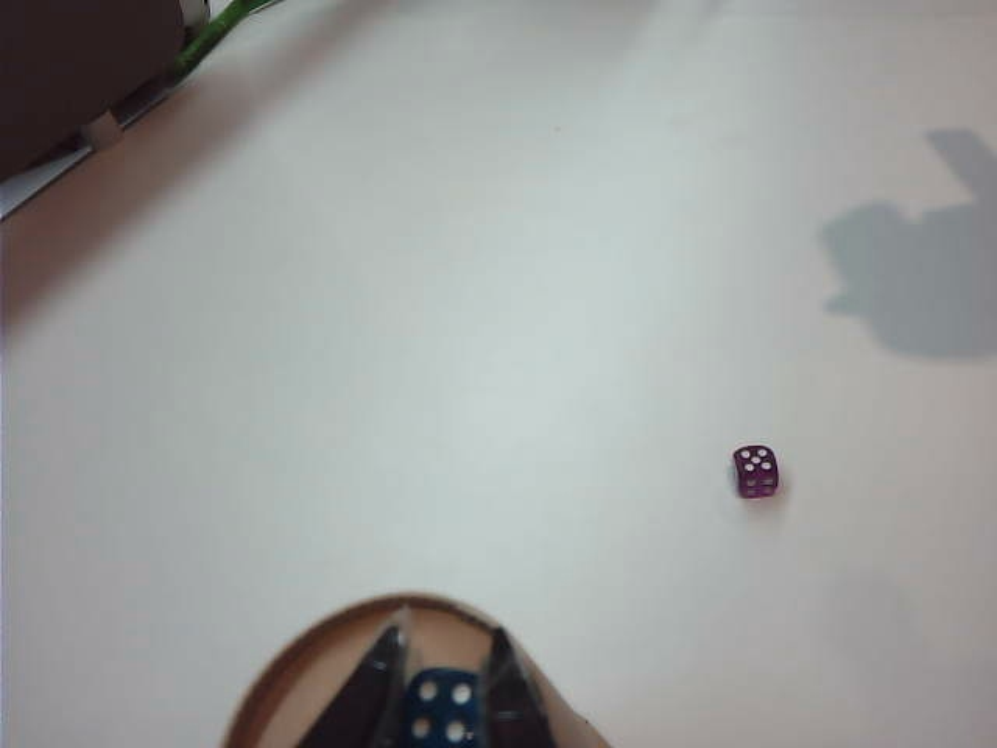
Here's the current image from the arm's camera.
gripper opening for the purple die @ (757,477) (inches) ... 0.4
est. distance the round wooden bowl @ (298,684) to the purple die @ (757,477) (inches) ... 5.9
